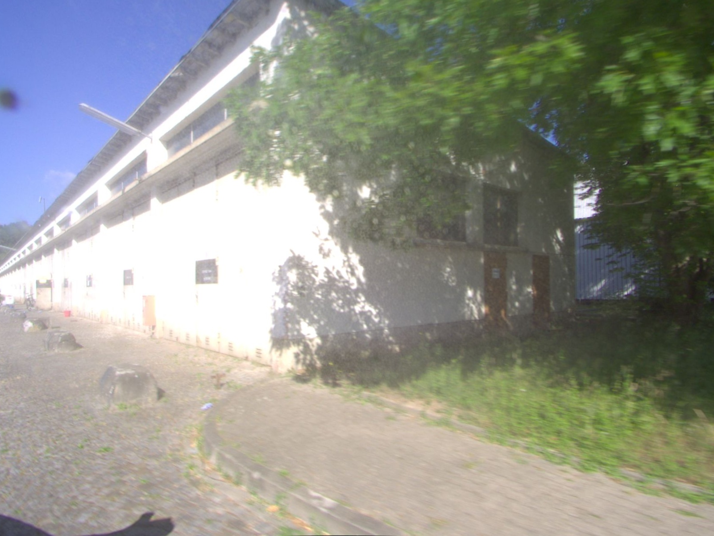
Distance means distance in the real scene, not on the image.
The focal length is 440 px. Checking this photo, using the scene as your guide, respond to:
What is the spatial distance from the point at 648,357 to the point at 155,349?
8.89 metres

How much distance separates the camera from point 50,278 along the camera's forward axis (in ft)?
86.3

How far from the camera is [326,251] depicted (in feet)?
22.3

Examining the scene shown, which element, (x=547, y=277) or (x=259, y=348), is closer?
(x=259, y=348)

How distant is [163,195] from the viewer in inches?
432

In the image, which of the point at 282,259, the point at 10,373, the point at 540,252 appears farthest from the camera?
the point at 540,252

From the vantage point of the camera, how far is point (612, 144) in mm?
3041

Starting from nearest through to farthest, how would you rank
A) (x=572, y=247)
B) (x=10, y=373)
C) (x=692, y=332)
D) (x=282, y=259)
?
(x=282, y=259) < (x=10, y=373) < (x=692, y=332) < (x=572, y=247)

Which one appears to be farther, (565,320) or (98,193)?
(98,193)

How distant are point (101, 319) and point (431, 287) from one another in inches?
528

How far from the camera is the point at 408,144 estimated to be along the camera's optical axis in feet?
8.60

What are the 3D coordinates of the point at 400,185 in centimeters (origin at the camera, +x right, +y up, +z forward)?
(40, 73, 408)

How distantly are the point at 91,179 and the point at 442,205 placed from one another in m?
17.2

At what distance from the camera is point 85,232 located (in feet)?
60.9

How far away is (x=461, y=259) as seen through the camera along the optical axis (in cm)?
913

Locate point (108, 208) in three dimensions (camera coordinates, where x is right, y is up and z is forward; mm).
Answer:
(-8373, 1925, 14445)

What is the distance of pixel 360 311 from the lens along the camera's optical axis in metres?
7.24

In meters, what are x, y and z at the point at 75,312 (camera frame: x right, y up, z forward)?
(-13.05, -1.97, 19.74)

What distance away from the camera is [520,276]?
1080cm

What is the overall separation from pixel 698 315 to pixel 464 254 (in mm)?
5621

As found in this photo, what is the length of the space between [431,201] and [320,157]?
1230 mm

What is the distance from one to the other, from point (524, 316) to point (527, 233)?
6.41 feet
